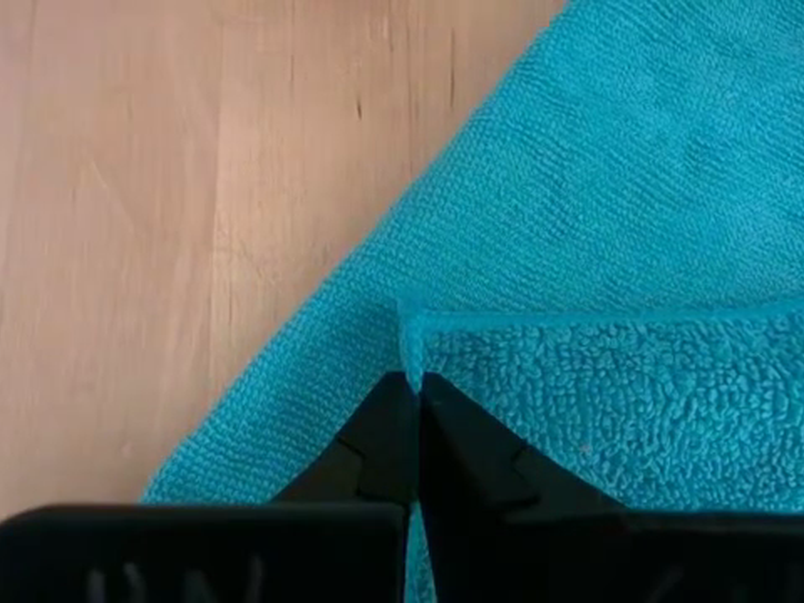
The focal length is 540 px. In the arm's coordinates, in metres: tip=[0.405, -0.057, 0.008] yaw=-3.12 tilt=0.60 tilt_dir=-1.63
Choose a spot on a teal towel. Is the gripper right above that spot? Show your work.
Teal towel: at (697, 220)
Going straight down, the gripper lands at: (412, 404)
Gap right in the image ≈ 0.068 m
Gap up in the image ≈ 0.042 m
Image right, in the arm's axes = (cos(yaw), sin(yaw)) = (cos(-3.12), sin(-3.12)) = (-1.000, -0.022)
Image up, in the arm's axes = (-sin(yaw), cos(yaw)) = (0.022, -1.000)
Move = gap right * image right + gap up * image up = 0.068 * (-1.000, -0.022) + 0.042 * (0.022, -1.000) = (-0.067, -0.043) m
Goal = tip + move = (0.405, -0.057) + (-0.067, -0.043) = (0.338, -0.100) m
Length of the move = sqrt((-0.067)^2 + (-0.043)^2) = 0.080 m
Lined up (within 0.02 m)? 0.080 >= 0.02, so no
